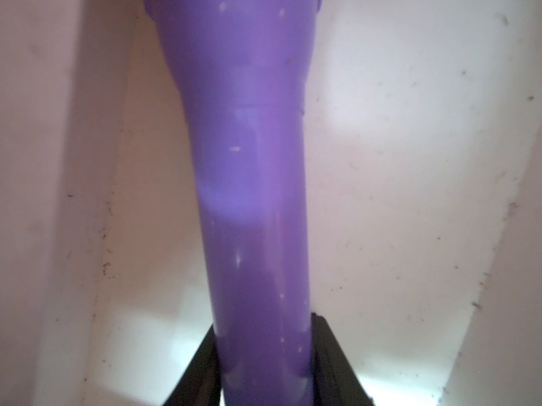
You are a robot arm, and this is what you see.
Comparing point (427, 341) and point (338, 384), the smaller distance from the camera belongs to point (338, 384).
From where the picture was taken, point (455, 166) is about 3.6 in away.
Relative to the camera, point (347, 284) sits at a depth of 4.1 in.
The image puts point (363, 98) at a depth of 3.5 in.
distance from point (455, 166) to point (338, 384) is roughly 3.3 in
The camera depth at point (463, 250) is 3.7 in.
